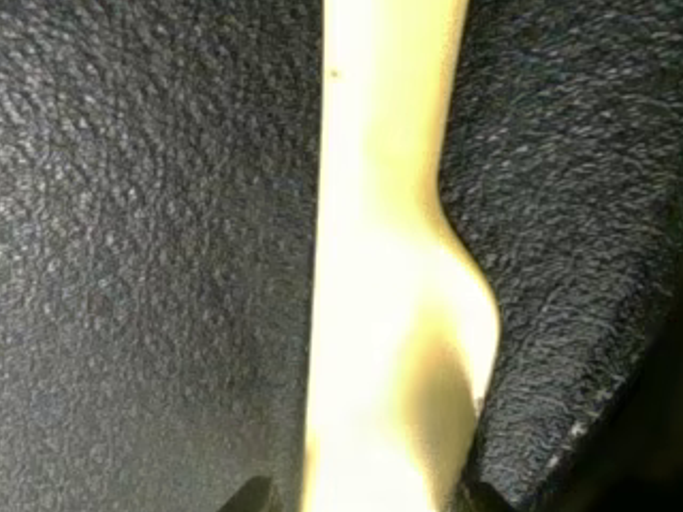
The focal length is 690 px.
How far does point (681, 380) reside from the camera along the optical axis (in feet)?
0.270

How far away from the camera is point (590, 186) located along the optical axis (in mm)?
77

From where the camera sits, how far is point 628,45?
70 millimetres

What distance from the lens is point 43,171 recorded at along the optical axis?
84mm

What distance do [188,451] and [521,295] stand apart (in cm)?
5.4

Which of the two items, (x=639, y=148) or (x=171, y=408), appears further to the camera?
(x=171, y=408)

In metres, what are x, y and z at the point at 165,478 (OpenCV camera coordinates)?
(-0.027, 0.034, 0.106)

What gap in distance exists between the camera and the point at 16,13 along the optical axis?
0.075m

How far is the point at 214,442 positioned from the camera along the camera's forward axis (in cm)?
10.1

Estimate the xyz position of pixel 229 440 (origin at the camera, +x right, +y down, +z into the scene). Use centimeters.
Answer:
(-1.6, 2.7, 10.0)

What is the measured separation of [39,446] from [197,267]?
44 millimetres

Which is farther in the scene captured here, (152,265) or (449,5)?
(152,265)

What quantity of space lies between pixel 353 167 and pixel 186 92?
0.066 feet

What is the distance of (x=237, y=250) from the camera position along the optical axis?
0.273ft

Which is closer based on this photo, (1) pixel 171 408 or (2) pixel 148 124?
(2) pixel 148 124

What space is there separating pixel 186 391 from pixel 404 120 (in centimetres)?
5.0

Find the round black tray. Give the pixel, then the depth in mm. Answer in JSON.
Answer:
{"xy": [9, 199], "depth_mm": 86}

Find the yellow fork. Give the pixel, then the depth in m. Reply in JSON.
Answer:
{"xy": [383, 199], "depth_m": 0.076}

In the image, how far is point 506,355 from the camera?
8.7 cm
